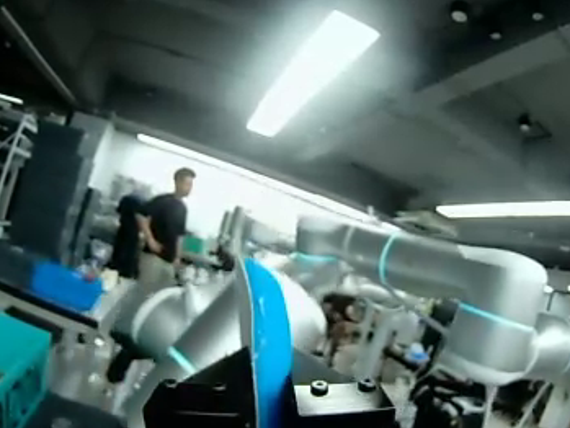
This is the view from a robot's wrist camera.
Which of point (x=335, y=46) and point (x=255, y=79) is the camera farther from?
point (x=255, y=79)
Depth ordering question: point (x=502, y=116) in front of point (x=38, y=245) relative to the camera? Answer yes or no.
no
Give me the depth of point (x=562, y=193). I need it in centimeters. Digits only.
337
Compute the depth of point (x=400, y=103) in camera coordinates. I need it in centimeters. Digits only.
293
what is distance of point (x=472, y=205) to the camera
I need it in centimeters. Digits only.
381
